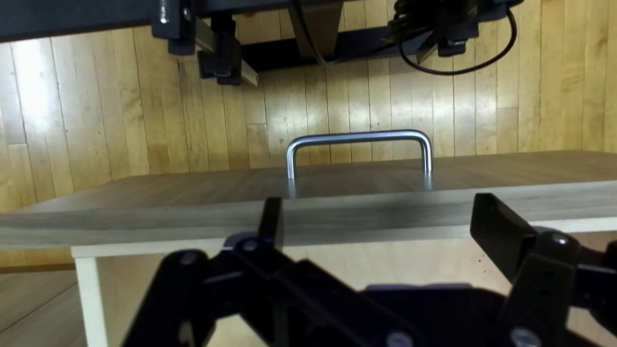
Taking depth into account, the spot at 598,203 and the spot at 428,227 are 91 mm apart.
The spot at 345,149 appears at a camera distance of 995 mm.
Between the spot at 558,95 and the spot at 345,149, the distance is 599 mm.
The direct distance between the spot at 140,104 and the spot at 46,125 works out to 284 mm.
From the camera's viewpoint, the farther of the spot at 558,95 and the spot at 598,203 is the spot at 558,95.
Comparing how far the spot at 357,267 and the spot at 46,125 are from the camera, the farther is the spot at 46,125.
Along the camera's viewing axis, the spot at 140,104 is 995 mm out.
